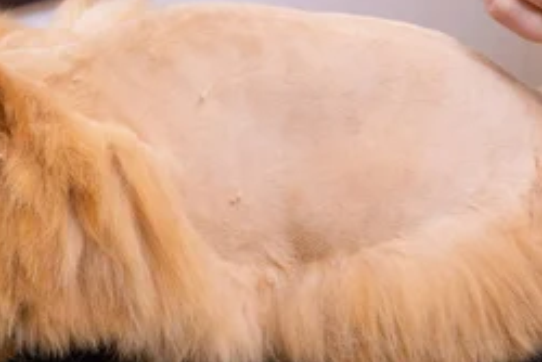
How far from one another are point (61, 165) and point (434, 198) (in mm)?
200

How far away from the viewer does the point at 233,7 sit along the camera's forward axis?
0.66 metres

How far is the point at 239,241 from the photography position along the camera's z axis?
64cm

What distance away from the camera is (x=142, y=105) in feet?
2.09

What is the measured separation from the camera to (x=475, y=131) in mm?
627

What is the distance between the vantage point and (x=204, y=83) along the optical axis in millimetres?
635

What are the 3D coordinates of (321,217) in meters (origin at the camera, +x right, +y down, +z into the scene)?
(0.03, 0.02, 0.63)

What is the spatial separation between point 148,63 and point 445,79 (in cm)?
17

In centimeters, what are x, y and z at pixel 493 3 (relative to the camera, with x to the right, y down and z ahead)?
(13, -10, 67)

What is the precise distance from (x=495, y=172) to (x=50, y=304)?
25 cm

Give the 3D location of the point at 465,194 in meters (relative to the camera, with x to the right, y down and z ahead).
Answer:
(0.11, 0.01, 0.62)

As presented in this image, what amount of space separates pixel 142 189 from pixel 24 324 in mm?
100

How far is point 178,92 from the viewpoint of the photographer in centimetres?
64

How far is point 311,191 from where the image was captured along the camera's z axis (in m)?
0.62

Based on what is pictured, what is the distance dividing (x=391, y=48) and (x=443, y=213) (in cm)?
10

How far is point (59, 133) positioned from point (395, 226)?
0.61 feet

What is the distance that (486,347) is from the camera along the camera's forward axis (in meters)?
0.62

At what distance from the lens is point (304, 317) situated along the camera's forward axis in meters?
0.64
